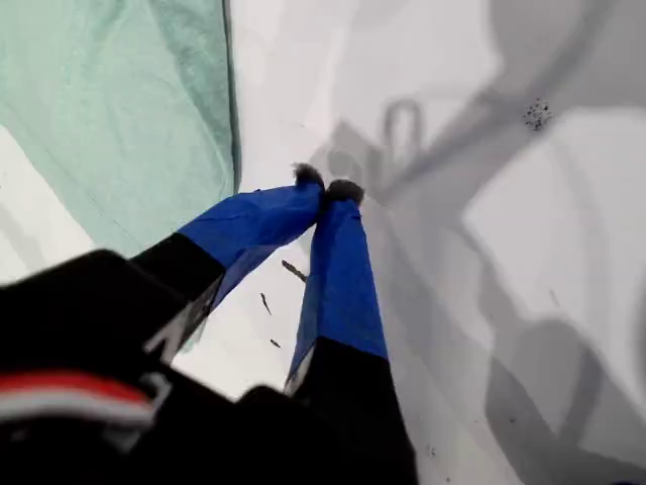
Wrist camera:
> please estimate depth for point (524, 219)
Point (524, 219) sits about 13.7 centimetres away.
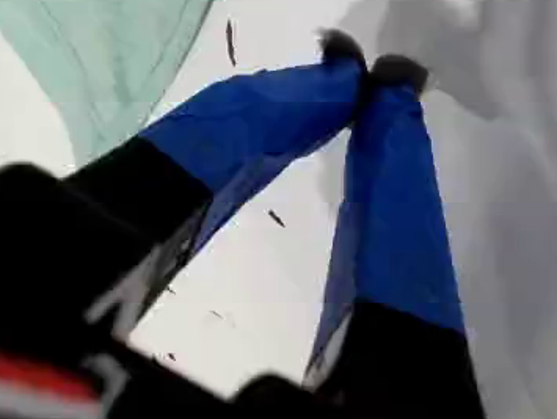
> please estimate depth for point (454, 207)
Point (454, 207) sits about 17.5 centimetres away.
